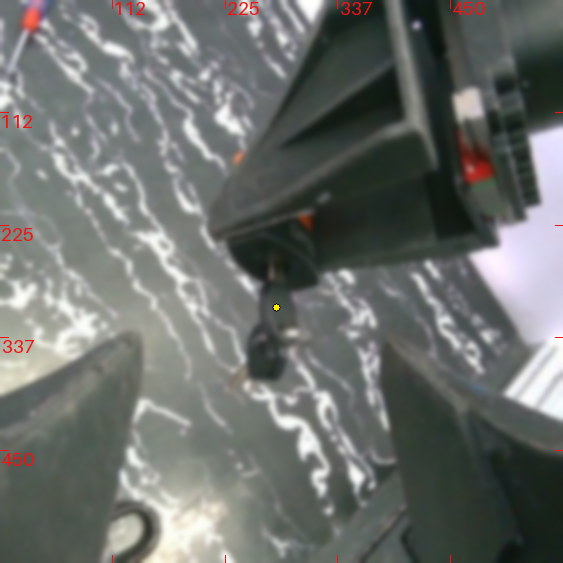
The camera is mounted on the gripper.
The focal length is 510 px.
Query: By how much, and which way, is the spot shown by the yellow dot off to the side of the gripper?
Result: 0.6 cm to the right
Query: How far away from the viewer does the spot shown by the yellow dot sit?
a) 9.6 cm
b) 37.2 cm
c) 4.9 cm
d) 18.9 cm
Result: d)
